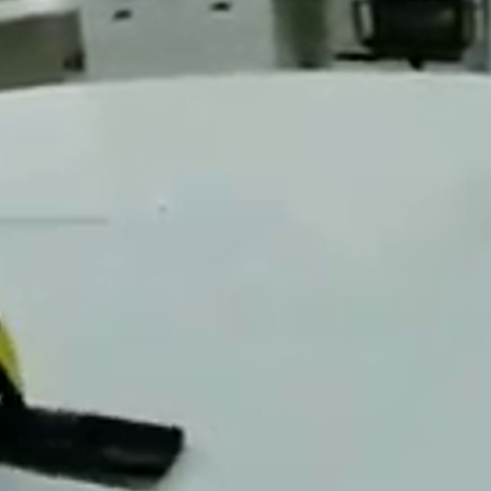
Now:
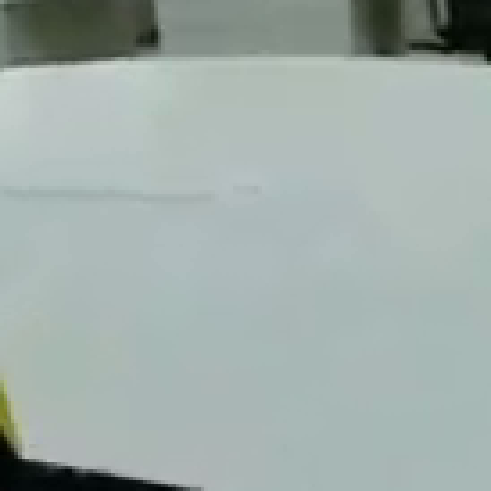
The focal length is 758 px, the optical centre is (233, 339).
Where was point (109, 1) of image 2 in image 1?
[36, 27]
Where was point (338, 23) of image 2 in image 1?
[262, 38]
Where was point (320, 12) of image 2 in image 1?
[244, 28]
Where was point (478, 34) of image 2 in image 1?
[402, 42]
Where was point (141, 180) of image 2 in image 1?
[63, 204]
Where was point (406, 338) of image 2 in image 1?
[318, 341]
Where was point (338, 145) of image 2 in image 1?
[255, 159]
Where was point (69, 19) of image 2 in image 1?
out of view
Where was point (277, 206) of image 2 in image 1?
[194, 221]
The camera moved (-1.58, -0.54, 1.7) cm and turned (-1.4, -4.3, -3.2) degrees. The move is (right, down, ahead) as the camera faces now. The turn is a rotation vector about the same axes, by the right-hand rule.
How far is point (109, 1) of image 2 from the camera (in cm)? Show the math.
Match in image 1: (36, 27)
Lens distortion: too large to triangulate
Estimated depth ≈ 301.2 cm
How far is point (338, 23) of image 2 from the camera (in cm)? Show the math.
Match in image 1: (262, 38)
Lens distortion: too large to triangulate
Estimated depth ≈ 242.8 cm
